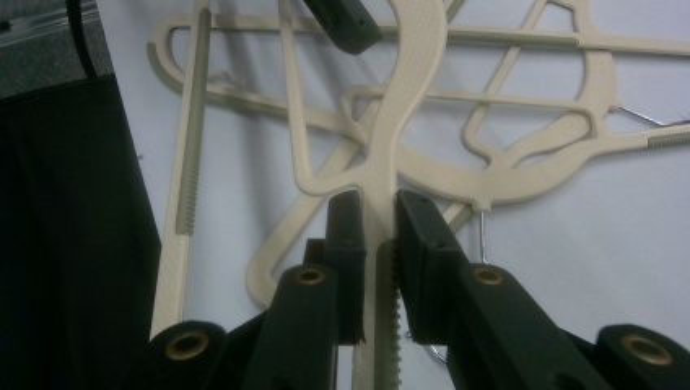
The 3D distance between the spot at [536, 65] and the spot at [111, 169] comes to 13 inches.
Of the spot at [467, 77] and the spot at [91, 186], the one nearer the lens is the spot at [467, 77].
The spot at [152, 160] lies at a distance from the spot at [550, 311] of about 9 inches.
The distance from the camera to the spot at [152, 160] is 8 inches.
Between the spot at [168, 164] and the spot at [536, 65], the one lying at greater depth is the spot at [536, 65].
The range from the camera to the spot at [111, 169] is 11 inches.
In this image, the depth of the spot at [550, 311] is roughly 7 inches.
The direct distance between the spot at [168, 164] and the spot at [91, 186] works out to 5 inches.
